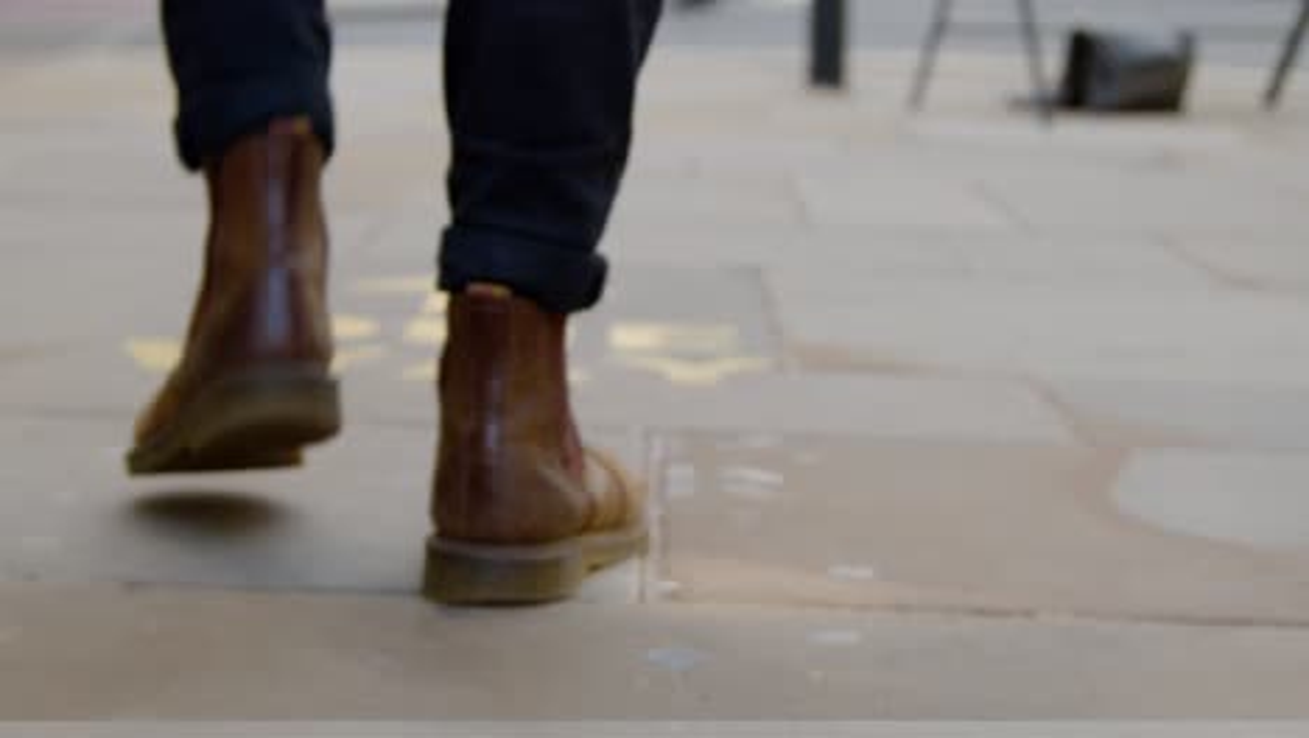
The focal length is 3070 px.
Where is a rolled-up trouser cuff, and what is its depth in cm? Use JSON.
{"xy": [521, 266], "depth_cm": 182.8}
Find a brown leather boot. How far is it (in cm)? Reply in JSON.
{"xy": [253, 320], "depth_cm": 197.0}
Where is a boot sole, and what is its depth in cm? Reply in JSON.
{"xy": [521, 568], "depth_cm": 189.5}
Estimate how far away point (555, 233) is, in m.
1.821
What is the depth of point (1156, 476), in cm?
227.5
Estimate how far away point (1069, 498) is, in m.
2.201
